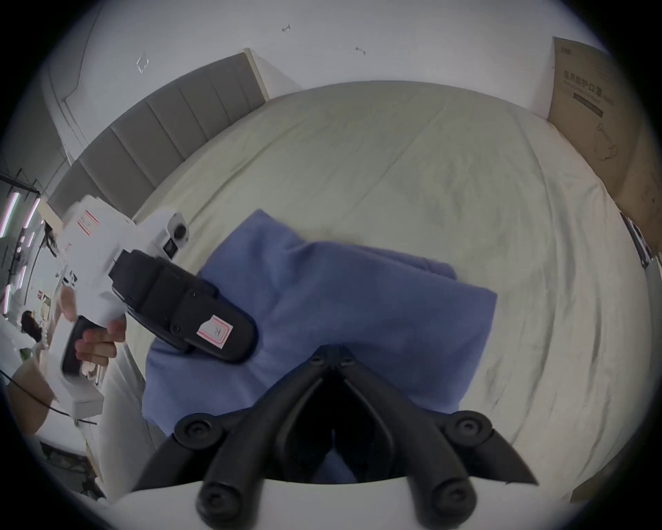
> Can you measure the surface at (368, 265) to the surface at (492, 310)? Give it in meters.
0.100 m.
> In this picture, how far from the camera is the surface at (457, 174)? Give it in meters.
0.191 m.
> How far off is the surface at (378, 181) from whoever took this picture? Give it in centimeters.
20.8 cm.
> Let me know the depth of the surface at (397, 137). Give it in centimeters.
25.8 cm.
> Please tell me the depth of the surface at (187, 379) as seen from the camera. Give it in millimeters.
126 mm.
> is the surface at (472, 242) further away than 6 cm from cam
Yes.
